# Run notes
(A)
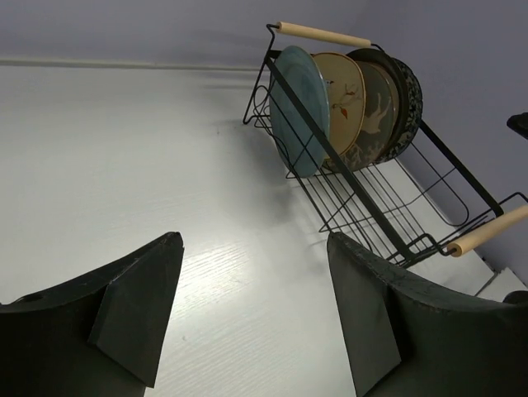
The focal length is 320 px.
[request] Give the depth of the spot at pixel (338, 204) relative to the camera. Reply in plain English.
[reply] Roughly 63 cm from the viewpoint.
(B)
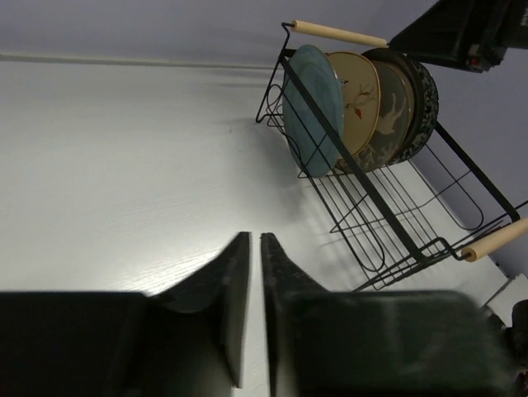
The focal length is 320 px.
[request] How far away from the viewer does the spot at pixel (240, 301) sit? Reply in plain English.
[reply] The depth is 13 cm.
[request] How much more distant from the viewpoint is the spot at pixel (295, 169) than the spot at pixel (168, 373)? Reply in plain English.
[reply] Roughly 57 cm.
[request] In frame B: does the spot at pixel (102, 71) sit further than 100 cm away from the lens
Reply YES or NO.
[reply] NO
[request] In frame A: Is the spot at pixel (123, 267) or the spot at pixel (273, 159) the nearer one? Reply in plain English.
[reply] the spot at pixel (123, 267)
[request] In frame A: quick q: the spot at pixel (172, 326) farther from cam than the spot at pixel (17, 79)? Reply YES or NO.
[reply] NO
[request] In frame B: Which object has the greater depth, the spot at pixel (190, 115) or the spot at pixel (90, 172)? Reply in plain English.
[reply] the spot at pixel (190, 115)
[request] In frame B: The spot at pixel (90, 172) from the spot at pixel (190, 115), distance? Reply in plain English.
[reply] Around 22 cm.
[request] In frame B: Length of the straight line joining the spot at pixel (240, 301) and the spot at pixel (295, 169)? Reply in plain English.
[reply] My estimate is 51 cm.
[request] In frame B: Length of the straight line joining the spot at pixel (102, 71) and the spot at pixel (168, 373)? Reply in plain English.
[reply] Just about 64 cm.
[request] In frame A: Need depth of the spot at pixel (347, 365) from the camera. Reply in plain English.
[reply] Close to 43 cm.
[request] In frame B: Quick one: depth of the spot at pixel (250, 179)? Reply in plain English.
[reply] About 56 cm.
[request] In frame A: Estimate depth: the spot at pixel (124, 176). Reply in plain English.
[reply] It's 47 cm away.
